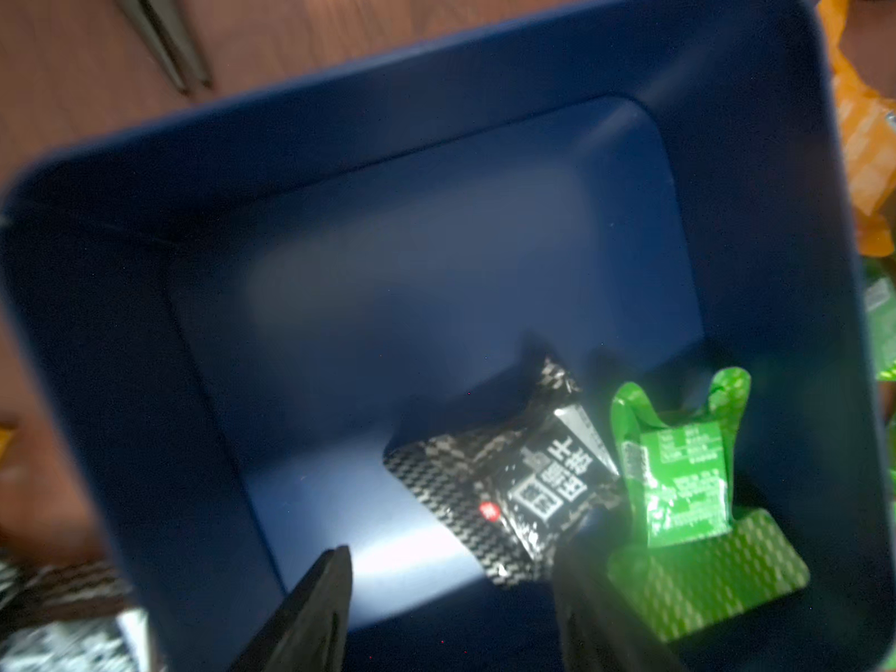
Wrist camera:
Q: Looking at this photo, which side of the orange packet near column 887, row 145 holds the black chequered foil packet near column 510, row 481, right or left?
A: left
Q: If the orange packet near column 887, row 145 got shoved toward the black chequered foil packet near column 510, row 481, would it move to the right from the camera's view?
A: no
